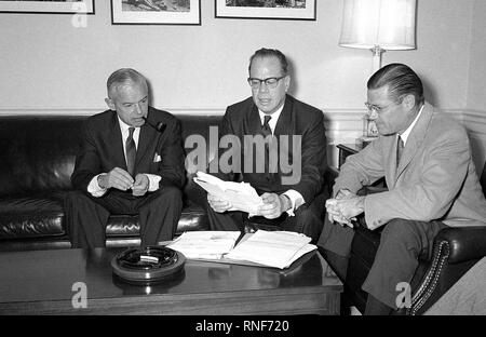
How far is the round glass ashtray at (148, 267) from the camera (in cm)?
175.8
